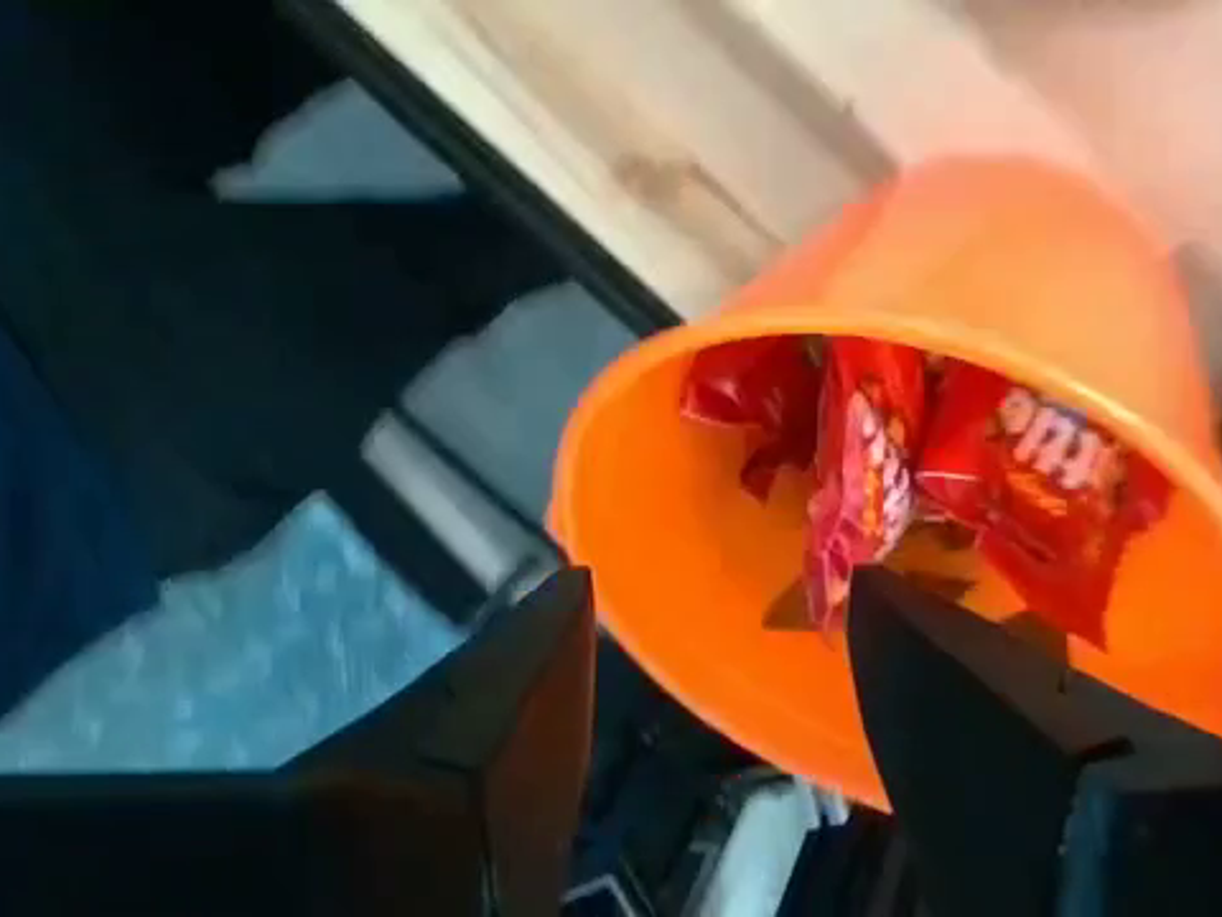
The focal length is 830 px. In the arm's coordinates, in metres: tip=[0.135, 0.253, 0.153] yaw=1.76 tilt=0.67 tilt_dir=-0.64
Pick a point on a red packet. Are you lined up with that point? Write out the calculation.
Red packet: pixel (874, 393)
Going straight down, the gripper lands at: (963, 229)
Gap right in the picture ≈ -0.004 m
Gap up in the picture ≈ -0.025 m
Picture right, in the arm's axes = (cos(yaw), sin(yaw)) = (cos(1.76), sin(1.76)) = (-0.188, 0.982)
Picture up, in the arm's axes = (-sin(yaw), cos(yaw)) = (-0.982, -0.188)
Move = gap right * picture right + gap up * picture up = -0.004 * (-0.188, 0.982) + (-0.025) * (-0.982, -0.188) = (0.025, 0.001) m
Target = tip + move = (0.135, 0.253) + (0.025, 0.001) = (0.160, 0.254) m
Distance to move = sqrt(0.025^2 + 0.001^2) = 0.025 m
Lined up (within 0.02 m)? 0.025 >= 0.02, so no
